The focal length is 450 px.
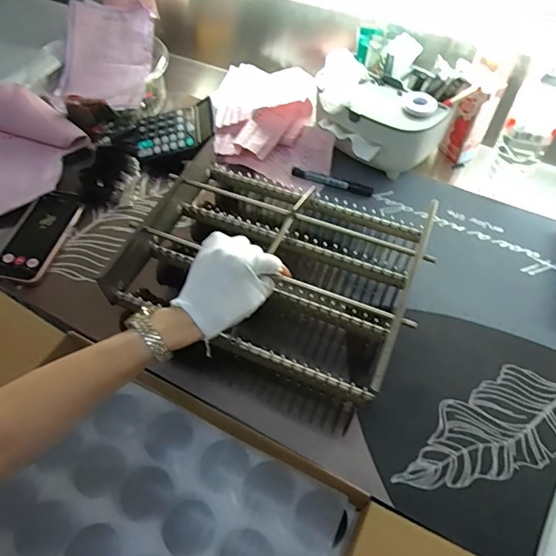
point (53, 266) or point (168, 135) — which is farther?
point (168, 135)

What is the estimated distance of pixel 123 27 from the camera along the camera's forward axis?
85.2cm

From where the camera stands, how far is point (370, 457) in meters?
0.470

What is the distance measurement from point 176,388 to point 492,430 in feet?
1.173

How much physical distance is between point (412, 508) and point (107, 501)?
0.347m

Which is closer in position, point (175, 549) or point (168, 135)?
point (175, 549)

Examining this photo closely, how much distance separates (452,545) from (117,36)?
96.1 centimetres

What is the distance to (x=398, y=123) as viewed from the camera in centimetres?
64.0

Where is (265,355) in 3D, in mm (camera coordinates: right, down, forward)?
(-13, 80, 458)

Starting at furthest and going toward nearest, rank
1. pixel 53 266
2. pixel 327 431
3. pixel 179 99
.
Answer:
pixel 179 99
pixel 53 266
pixel 327 431

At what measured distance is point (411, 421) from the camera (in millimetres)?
487

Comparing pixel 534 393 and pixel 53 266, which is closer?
pixel 534 393

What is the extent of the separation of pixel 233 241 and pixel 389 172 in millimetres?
346

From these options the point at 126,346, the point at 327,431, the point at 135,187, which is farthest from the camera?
the point at 135,187

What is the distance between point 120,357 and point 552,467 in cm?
44.5

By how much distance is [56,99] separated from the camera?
753 mm

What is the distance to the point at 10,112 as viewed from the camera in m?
0.750

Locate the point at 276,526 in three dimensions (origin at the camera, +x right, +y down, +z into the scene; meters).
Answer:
(-0.002, 0.280, 0.503)

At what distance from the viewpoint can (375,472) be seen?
0.462 meters

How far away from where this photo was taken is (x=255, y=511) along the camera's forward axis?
0.513m

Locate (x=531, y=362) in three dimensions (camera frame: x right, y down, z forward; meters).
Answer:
(0.301, 0.100, 0.524)

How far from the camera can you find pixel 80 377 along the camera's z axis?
39.1cm

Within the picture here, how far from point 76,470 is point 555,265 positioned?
26.64 inches
